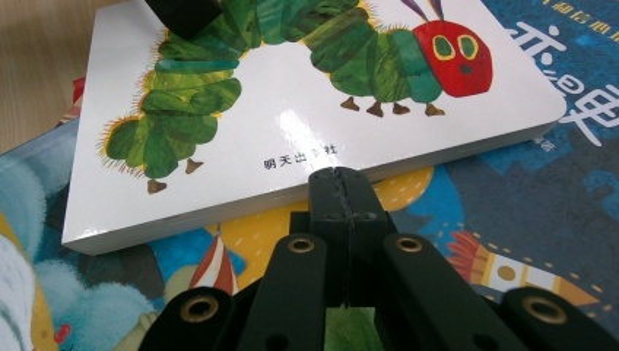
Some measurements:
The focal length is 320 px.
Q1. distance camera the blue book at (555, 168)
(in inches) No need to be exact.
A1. I'd say 4 inches.

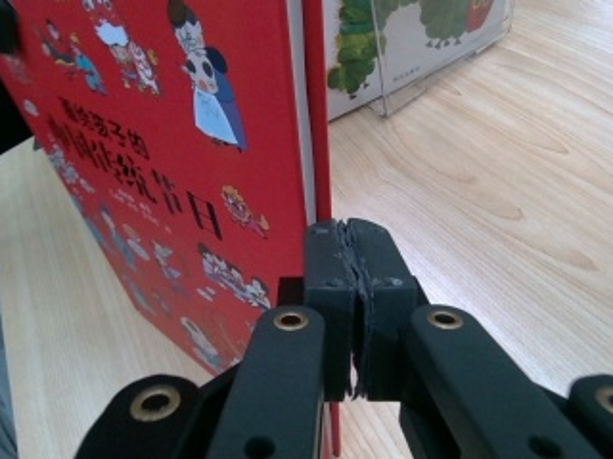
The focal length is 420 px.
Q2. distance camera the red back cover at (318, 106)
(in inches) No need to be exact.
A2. I'd say 3 inches.

